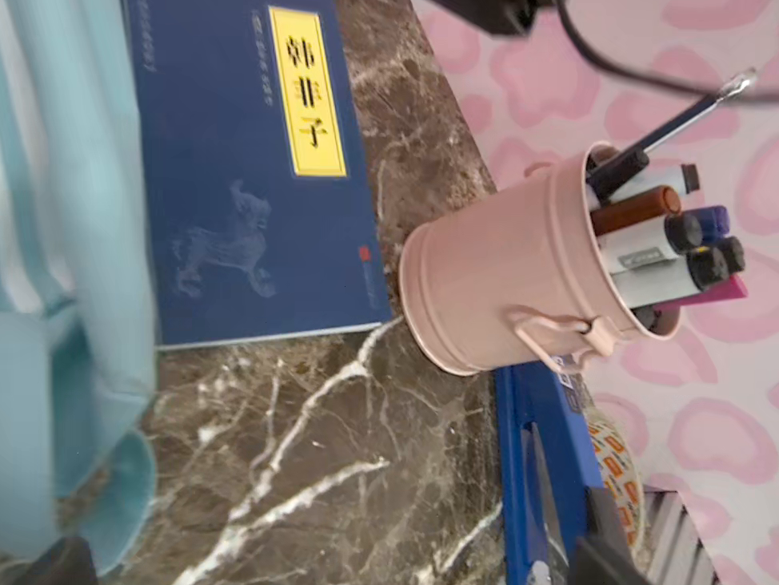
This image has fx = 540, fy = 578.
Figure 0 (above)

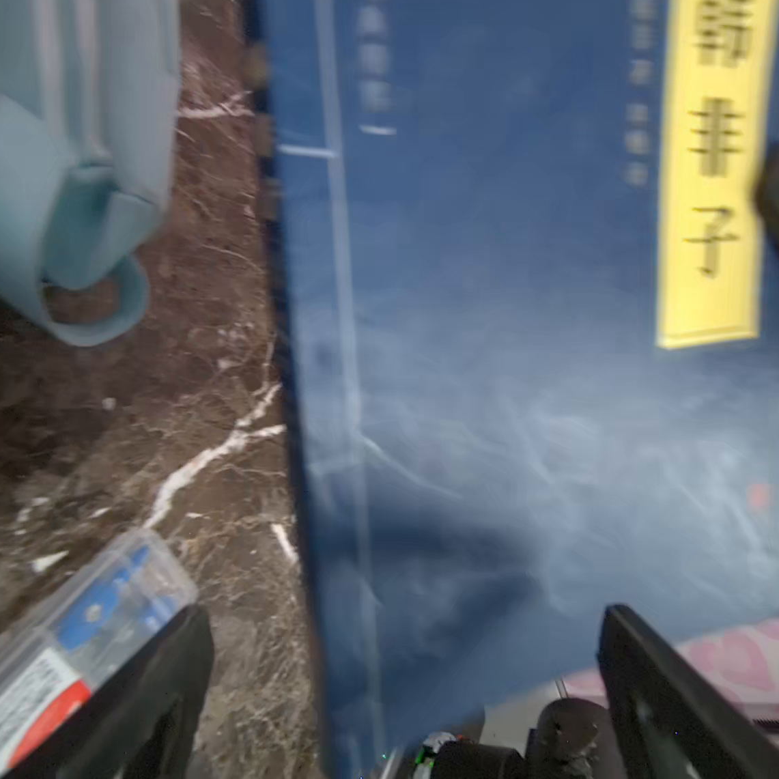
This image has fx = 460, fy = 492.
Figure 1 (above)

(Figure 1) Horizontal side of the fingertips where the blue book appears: right
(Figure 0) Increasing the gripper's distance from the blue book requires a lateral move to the right.
